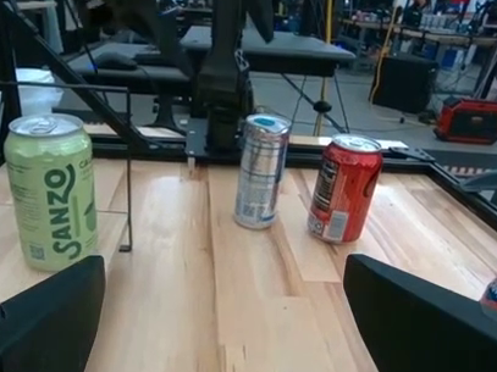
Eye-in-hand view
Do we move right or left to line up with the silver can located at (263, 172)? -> right
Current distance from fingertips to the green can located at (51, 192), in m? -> 0.226
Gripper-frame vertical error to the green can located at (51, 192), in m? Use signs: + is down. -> 0.043
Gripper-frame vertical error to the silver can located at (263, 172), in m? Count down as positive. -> 0.077
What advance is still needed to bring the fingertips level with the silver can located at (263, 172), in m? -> 0.354
